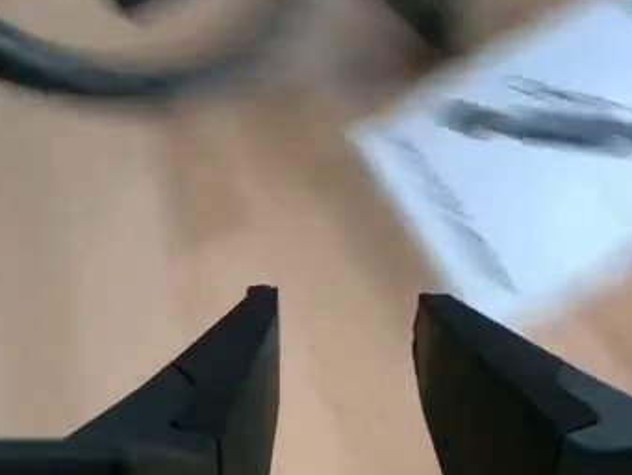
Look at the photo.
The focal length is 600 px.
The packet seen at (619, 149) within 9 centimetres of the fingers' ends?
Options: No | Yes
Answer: No
